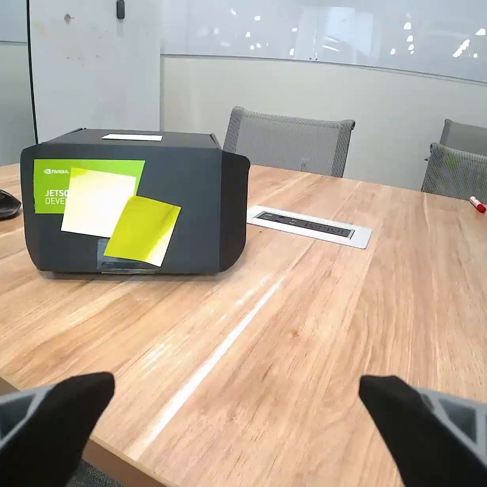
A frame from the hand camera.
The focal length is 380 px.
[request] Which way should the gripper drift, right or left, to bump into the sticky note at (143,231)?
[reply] left
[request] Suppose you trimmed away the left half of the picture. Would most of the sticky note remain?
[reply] no
